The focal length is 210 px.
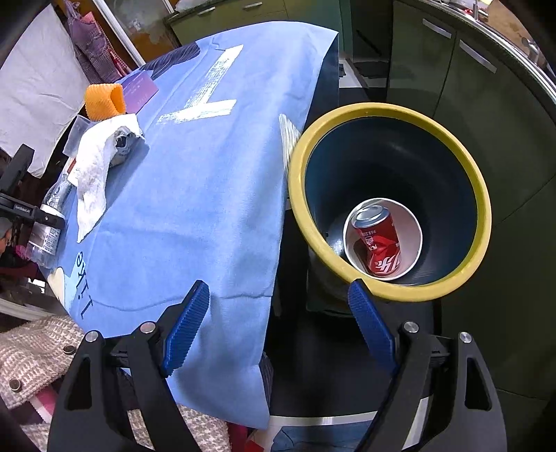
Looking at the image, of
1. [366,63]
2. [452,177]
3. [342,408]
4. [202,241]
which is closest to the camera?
[202,241]

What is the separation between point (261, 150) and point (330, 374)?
0.809m

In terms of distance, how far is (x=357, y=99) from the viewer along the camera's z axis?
44.11 inches

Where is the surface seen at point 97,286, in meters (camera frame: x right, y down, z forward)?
(-0.189, 0.060, 0.162)

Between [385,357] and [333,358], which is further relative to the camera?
[333,358]

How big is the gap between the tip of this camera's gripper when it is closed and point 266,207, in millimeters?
70

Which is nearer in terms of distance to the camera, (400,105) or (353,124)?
(353,124)

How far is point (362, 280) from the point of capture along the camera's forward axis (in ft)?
0.352

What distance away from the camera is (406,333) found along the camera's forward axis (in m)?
0.063

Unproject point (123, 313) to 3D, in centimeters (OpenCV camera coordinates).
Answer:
(-13.6, 7.5, 14.4)

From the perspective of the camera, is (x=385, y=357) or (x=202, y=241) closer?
(x=385, y=357)

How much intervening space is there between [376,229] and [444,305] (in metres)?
0.597

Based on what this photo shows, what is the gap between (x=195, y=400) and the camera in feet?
0.363

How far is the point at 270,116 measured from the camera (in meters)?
0.183

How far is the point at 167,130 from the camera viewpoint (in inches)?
8.53

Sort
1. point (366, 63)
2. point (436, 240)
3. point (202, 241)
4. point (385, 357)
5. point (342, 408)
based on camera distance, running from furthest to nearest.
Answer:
point (366, 63) → point (342, 408) → point (436, 240) → point (202, 241) → point (385, 357)

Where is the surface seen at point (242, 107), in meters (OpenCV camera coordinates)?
(-0.036, -0.126, 0.196)

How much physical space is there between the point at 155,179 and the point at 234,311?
148 mm

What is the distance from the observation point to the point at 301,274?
0.816m

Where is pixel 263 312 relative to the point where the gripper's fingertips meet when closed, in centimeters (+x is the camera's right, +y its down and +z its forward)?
(-1.2, 3.1, 3.4)

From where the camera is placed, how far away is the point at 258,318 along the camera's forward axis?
15.9 cm

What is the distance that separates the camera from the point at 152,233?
6.46 inches

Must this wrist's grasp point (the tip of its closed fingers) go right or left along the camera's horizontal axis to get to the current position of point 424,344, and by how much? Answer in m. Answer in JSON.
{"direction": "right", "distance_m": 0.053}

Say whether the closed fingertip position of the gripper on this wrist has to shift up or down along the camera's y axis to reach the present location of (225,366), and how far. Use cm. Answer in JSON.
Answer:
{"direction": "down", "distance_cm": 6.2}

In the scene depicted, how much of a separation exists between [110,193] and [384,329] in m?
0.296

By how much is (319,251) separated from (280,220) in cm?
4.3

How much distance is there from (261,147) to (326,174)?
12.0 centimetres
